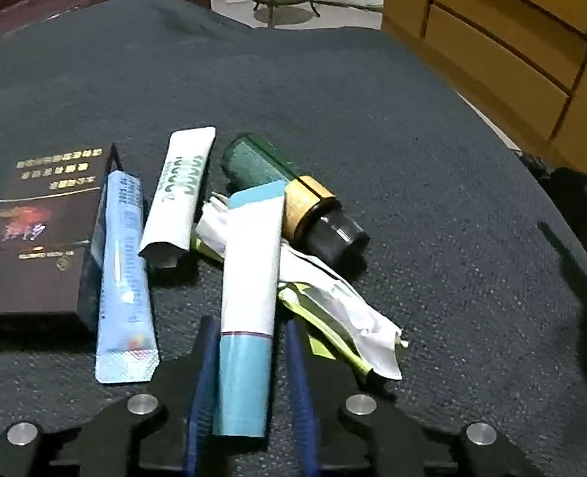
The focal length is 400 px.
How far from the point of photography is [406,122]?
0.684 feet

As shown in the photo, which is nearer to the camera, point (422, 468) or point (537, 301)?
point (422, 468)

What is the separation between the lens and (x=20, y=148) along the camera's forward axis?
191 mm

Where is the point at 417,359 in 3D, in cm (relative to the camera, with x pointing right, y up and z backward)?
(4.2, -4.1, -12.5)

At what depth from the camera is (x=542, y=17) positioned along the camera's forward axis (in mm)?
832

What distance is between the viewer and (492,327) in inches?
5.21

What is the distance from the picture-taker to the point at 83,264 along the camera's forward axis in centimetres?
12.0

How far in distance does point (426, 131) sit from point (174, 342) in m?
0.167

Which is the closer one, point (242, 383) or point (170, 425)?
point (170, 425)

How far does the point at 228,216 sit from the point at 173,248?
22 mm

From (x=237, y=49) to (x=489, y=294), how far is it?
231 mm

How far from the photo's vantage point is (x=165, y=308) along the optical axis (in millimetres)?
135

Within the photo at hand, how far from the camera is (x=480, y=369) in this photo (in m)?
0.122

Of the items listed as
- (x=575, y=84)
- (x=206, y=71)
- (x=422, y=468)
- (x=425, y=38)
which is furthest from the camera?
(x=425, y=38)

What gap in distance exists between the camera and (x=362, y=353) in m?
0.112

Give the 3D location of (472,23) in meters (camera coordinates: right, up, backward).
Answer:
(0.630, 0.722, -1.107)

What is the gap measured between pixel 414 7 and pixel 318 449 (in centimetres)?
165.9

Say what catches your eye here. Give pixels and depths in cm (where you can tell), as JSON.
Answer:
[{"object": "dark box", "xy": [40, 235], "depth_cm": 12.6}, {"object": "gold band", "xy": [293, 195]}, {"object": "white tube", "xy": [180, 191], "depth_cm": 15.0}, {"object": "light blue sachet", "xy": [126, 287], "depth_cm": 12.8}]
